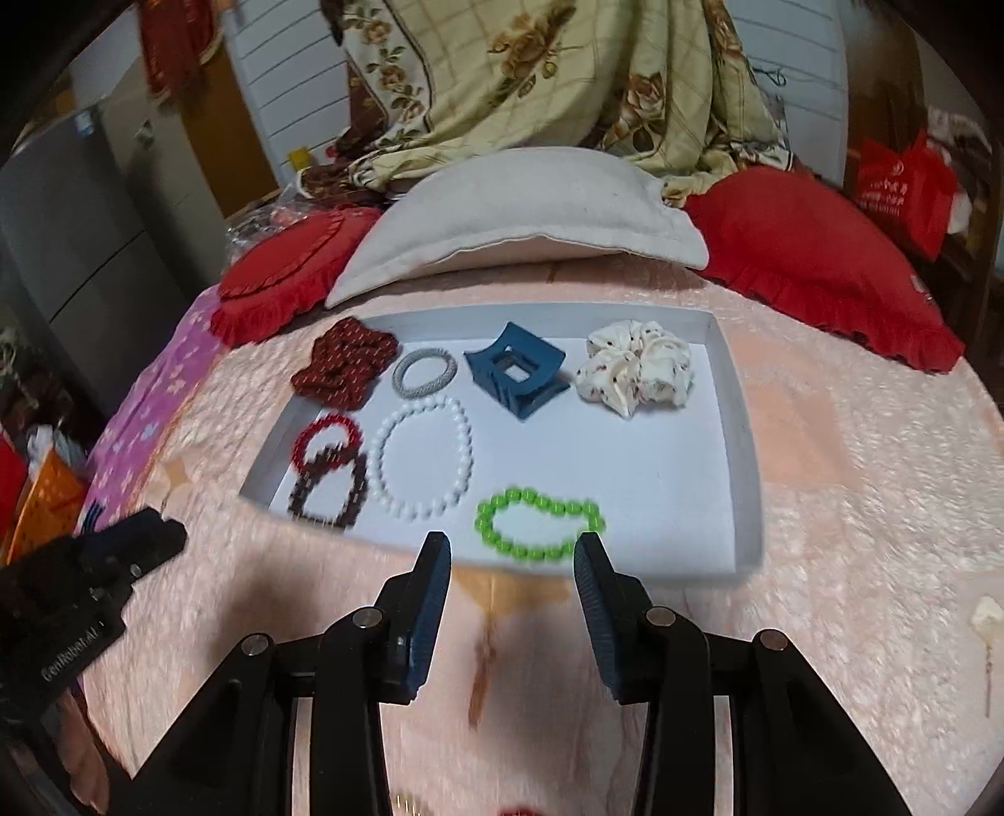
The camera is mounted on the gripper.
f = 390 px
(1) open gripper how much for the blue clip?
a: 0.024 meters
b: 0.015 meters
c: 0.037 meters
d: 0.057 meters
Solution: d: 0.057 meters
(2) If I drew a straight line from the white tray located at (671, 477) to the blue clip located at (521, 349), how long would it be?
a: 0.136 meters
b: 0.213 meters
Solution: a: 0.136 meters
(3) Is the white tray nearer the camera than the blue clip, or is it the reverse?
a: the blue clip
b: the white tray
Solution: b: the white tray
